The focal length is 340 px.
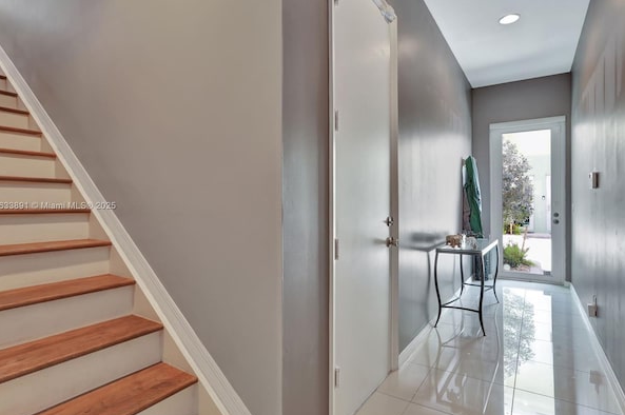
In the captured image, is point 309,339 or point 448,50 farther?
point 448,50

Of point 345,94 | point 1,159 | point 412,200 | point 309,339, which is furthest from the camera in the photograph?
point 412,200

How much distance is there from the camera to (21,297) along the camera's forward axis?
1.49 metres

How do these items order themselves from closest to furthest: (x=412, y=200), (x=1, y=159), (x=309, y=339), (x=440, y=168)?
(x=309, y=339)
(x=1, y=159)
(x=412, y=200)
(x=440, y=168)

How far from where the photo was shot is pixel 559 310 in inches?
144

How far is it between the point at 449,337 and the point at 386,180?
163 centimetres

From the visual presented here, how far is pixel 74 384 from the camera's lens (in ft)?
4.45

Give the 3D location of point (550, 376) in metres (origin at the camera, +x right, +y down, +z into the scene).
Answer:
(1.60, 1.14, 2.24)

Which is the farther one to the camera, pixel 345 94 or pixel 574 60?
pixel 574 60

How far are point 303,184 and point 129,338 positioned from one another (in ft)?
3.37

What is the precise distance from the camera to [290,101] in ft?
4.52

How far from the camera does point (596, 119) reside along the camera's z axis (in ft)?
9.21

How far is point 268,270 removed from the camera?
134 cm

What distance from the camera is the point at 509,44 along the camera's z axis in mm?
4029

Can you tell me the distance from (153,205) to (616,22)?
312 cm

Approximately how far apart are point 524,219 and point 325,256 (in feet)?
15.3

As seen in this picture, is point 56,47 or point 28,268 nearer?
point 28,268

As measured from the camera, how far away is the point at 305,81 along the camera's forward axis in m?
1.47

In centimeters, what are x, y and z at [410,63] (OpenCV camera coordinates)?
(84, -123, 288)

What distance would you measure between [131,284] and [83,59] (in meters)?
1.61

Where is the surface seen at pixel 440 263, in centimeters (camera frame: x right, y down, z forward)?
(135, 60, 355)

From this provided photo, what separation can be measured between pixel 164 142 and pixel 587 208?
3721 millimetres

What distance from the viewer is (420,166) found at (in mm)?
3044
